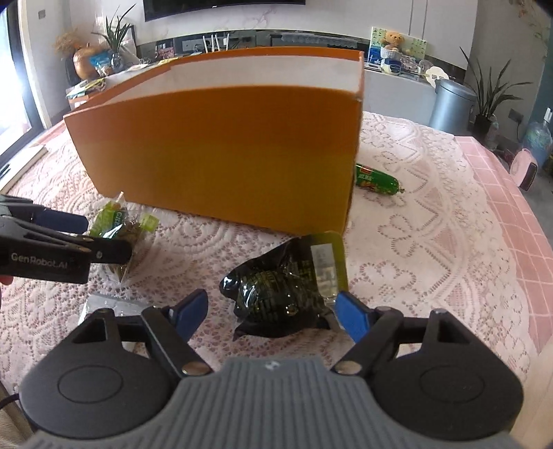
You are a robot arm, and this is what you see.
**Question:** How much distance separates the camera from pixel <434, 82>?
A. 2.65 m B. 1.73 m C. 0.74 m D. 1.13 m
**Answer:** D

**Question:** What's the depth to the green sausage stick seen at <378, 180>?
A. 0.26 m B. 0.56 m
**Answer:** A

**Question:** Is the raisin packet seen at <117, 225> or the dark green-black packet seen at <280, 294> the nearer one?
A. the raisin packet B. the dark green-black packet
**Answer:** B

**Question:** How far is pixel <71, 229> from where the picture was taken?
A. 0.35 m B. 0.18 m
**Answer:** B

**Question:** between pixel <394, 140> and pixel <312, 296> which is further from camera
A. pixel <394, 140> B. pixel <312, 296>
**Answer:** A

**Question:** With pixel <90, 382> as zero, what's the depth of pixel <352, 297>?
A. 0.08 m B. 0.04 m
**Answer:** A

